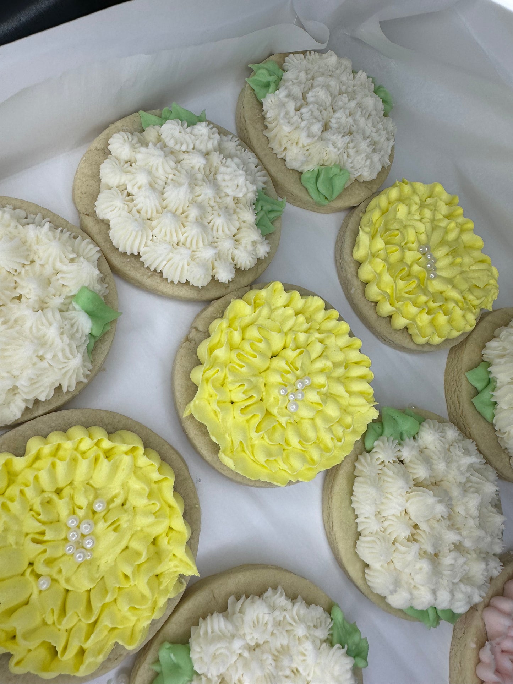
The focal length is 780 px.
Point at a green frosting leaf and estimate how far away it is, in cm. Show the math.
Pixel: (95, 314)
Endpoints: (87, 287), (90, 357)
Size in pixels = √((90 - 87)² + (357 - 287)²) = 70 px
Actual size ≈ 2.2 cm
Depth = focal length · actual size / size in pixels = 780 · 2.2 / 70 = 24.5 cm
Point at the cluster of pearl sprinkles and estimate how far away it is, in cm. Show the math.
Pixel: (78, 540)
Endpoints: (43, 590), (104, 498)
Size in pixels = √((104 - 43)² + (590 - 498)²) = 110 px
Actual size ≈ 3.2 cm
Depth = focal length · actual size / size in pixels = 780 · 3.2 / 110 = 22.7 cm
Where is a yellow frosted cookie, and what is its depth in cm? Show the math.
Pixel: (282, 386)
Endpoints: (265, 286), (297, 479)
Size in pixels = √((297 - 265)² + (479 - 286)²) = 196 px
Actual size ≈ 6.3 cm
Depth = focal length · actual size / size in pixels = 780 · 6.3 / 196 = 25.1 cm
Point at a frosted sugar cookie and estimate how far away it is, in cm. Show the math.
Pixel: (415, 516)
Endpoints: (388, 408), (438, 623)
Size in pixels = √((438 - 388)² + (623 - 408)²) = 221 px
Actual size ≈ 7.7 cm
Depth = focal length · actual size / size in pixels = 780 · 7.7 / 221 = 27.2 cm
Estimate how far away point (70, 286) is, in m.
0.24
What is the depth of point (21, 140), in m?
0.26
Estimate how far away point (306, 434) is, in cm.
25.0
